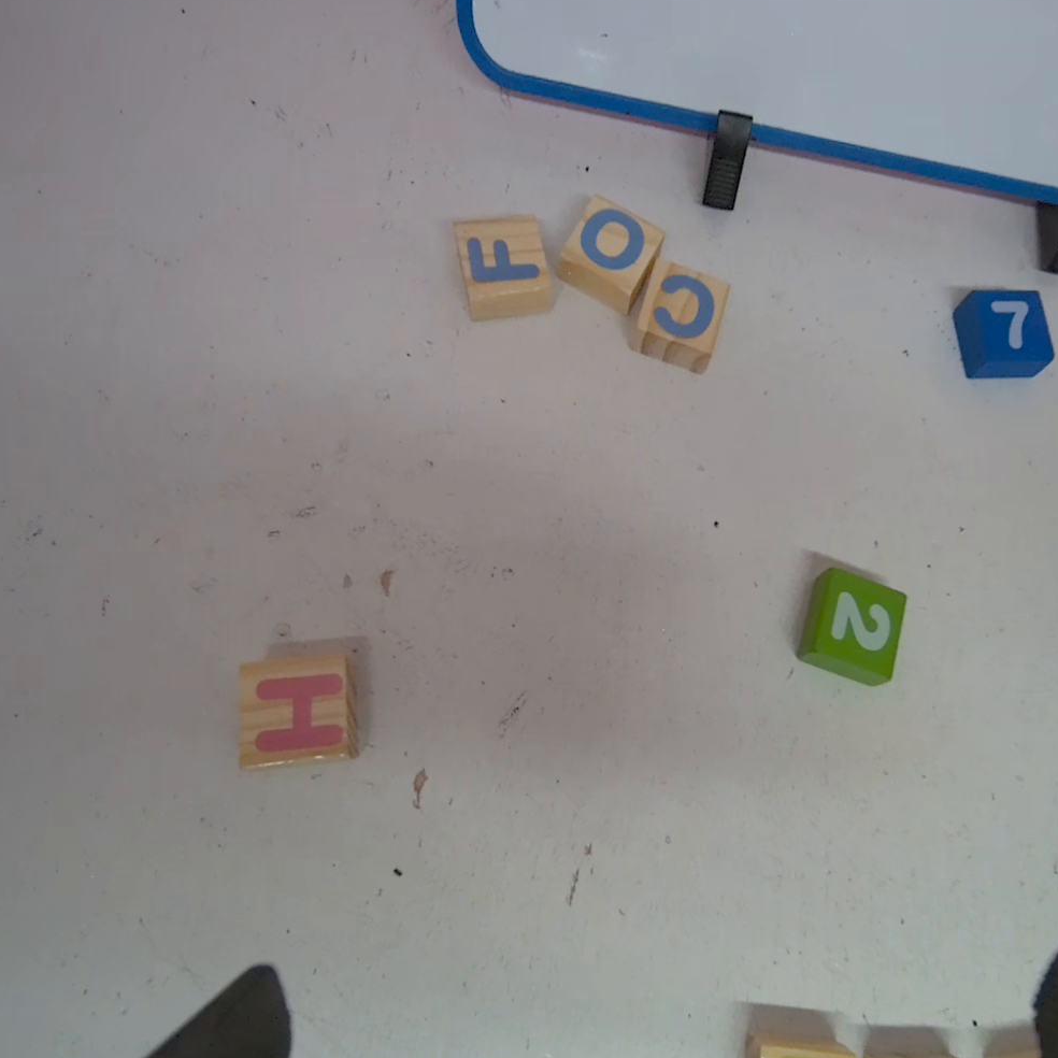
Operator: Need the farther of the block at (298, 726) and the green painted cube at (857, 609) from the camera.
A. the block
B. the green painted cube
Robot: B
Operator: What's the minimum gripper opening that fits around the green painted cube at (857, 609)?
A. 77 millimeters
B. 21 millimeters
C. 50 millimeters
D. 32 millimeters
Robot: D
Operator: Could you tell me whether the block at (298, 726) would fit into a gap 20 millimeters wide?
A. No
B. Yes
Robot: A
